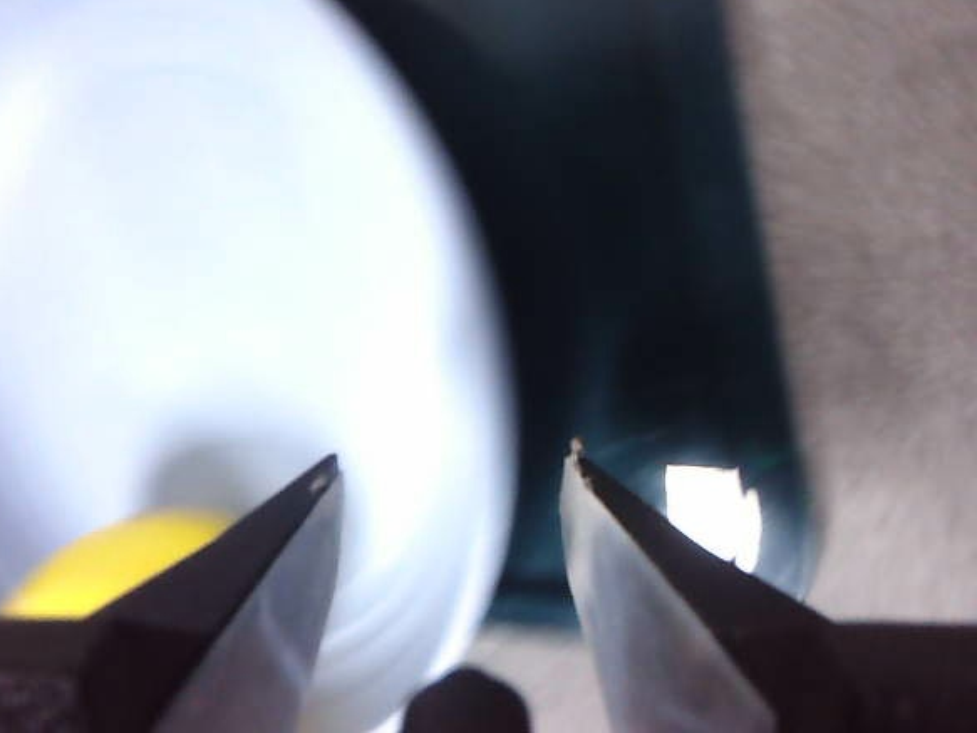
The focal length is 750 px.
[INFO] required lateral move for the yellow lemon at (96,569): left
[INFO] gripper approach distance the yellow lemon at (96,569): 1 in
